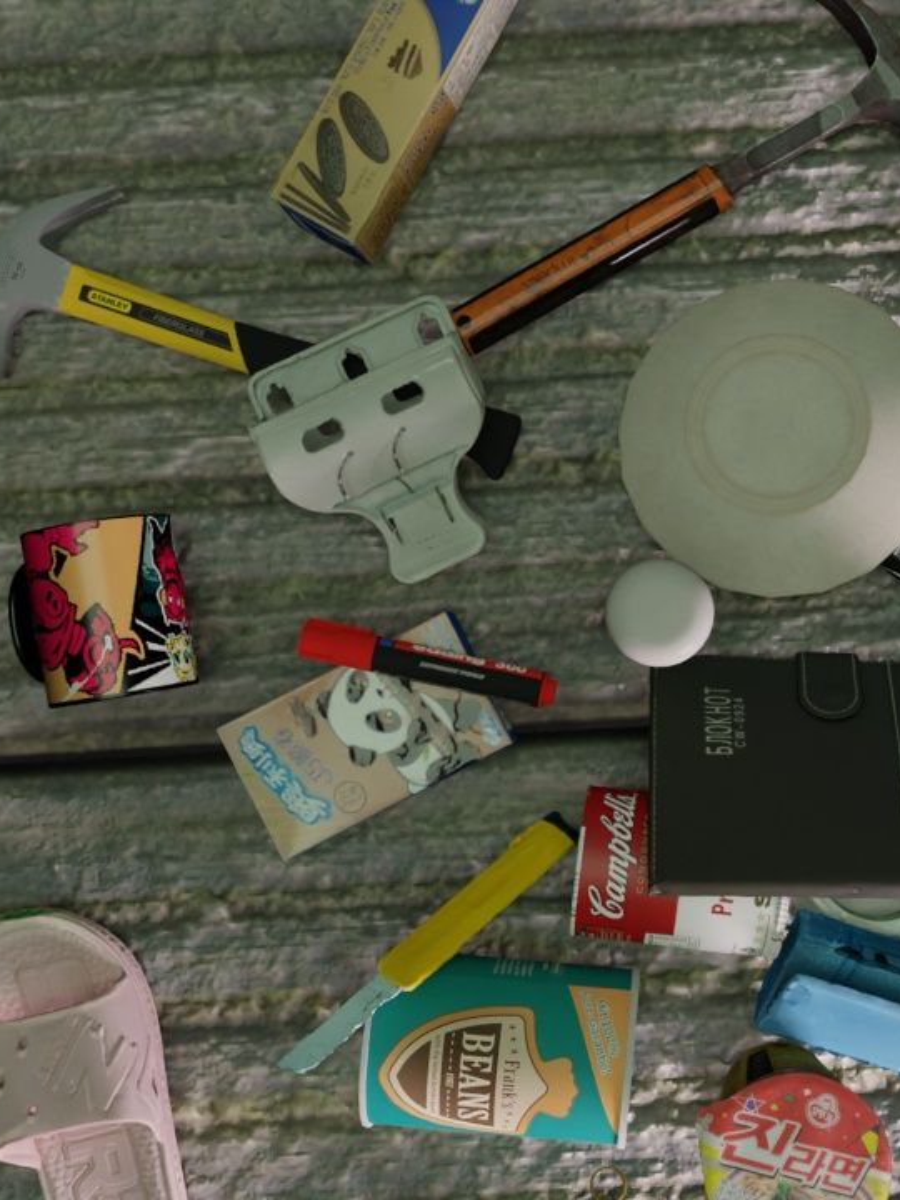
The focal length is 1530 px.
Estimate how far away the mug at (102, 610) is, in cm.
87.4
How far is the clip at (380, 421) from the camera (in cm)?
84.7
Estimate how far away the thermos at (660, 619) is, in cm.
79.6
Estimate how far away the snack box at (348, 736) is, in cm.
89.1
